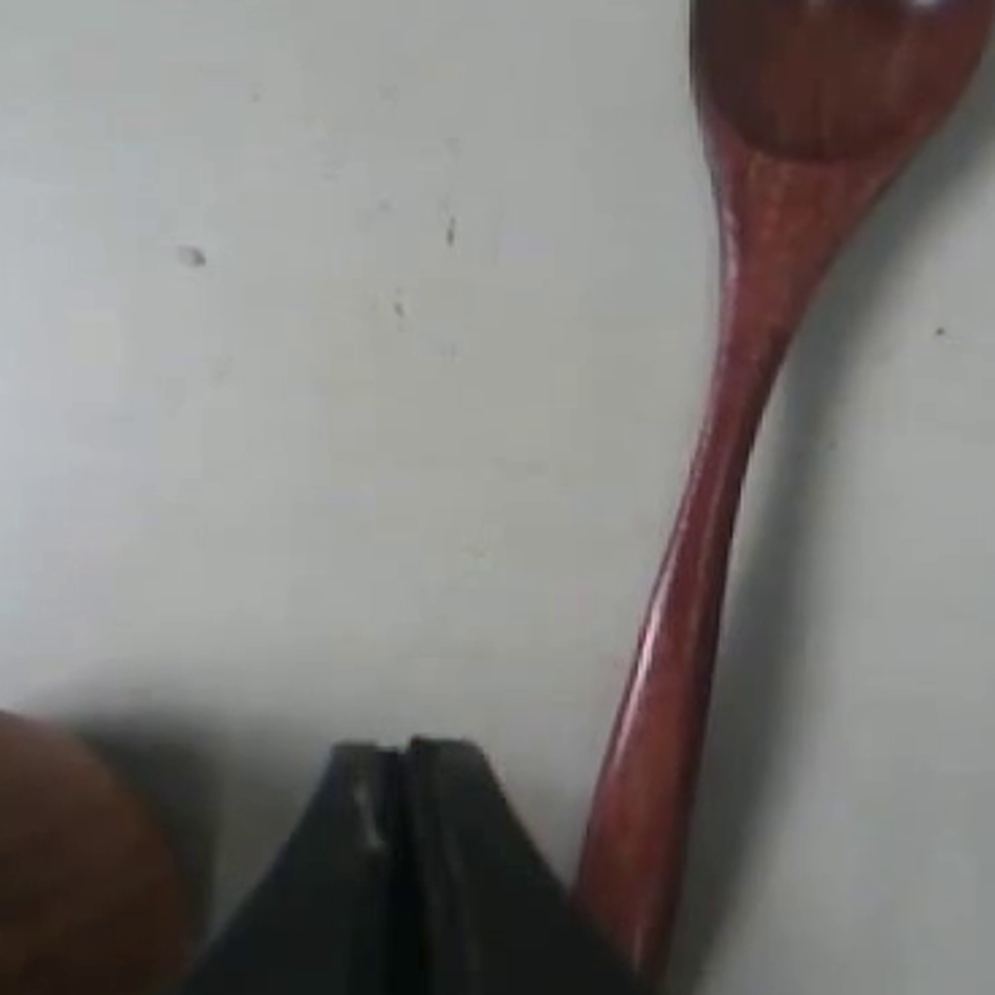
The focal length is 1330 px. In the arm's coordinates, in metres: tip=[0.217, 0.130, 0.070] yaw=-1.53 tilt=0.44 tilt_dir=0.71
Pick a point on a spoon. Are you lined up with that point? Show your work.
Spoon: pixel (842, 9)
Going straight down, the gripper lands at: (551, 691)
Offset right in the picture ≈ 0.038 m
Offset up in the picture ≈ 0.096 m
Picture right, in the arm's axes = (cos(yaw), sin(yaw)) = (cos(-1.53), sin(-1.53)) = (0.041, -0.999)
Picture up, in the arm's axes = (-sin(yaw), cos(yaw)) = (0.999, 0.041)
Move = offset right * picture right + offset up * picture up = 0.038 * (0.041, -0.999) + 0.096 * (0.999, 0.041) = (0.097, -0.034) m
Target = tip + move = (0.217, 0.130) + (0.097, -0.034) = (0.314, 0.096) m
Length of the move = sqrt(0.097^2 + (-0.034)^2) = 0.103 m
Lined up (within 0.02 m)? 0.103 >= 0.02, so no
